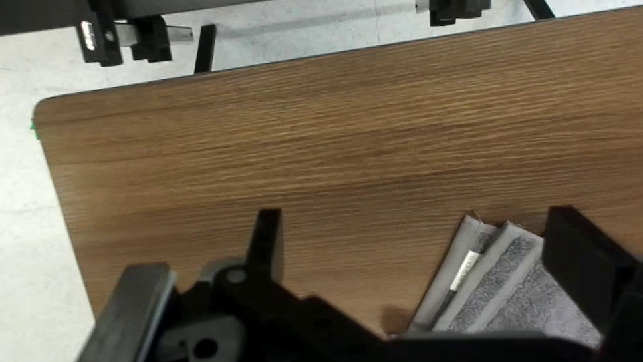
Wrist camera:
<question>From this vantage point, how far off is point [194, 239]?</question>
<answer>447 mm</answer>
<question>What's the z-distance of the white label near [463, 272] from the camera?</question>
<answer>447 mm</answer>
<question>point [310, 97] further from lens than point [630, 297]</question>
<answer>Yes</answer>
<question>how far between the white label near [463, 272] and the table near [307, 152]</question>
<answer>182 mm</answer>
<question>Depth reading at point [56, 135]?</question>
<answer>419 mm</answer>
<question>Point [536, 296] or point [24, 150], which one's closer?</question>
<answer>Point [536, 296]</answer>
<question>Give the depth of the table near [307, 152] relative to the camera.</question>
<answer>420 mm</answer>
